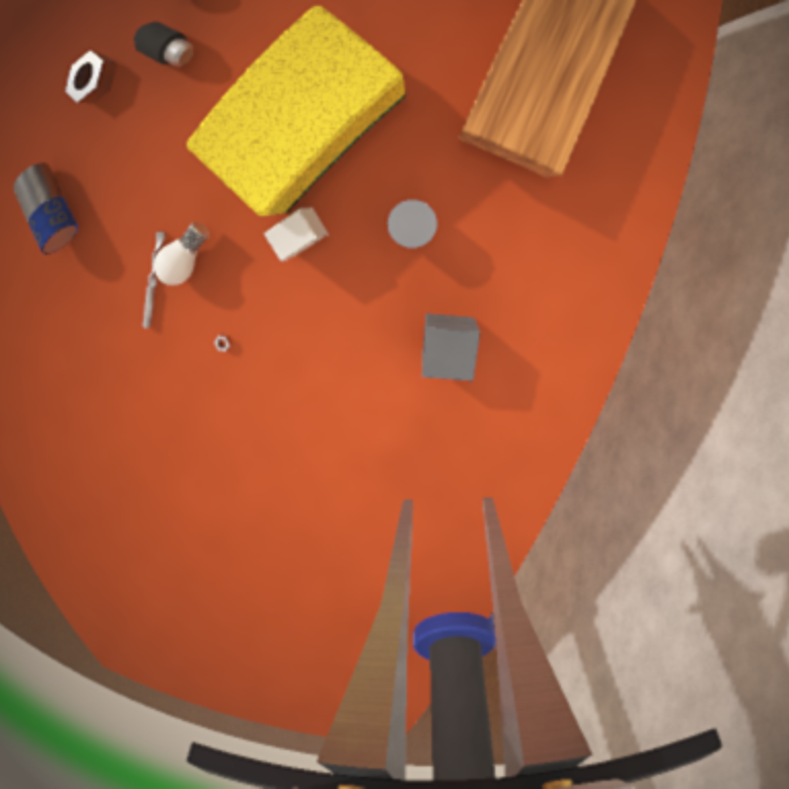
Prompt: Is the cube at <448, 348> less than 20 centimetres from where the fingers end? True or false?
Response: true

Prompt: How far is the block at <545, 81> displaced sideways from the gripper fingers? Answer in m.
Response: From here, 0.050 metres right.

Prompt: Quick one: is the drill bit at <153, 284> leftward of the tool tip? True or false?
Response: true

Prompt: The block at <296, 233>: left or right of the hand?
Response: The answer is left.

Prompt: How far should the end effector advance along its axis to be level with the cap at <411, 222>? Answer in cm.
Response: 11.0 centimetres more.

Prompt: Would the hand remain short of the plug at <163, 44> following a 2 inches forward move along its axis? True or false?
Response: true

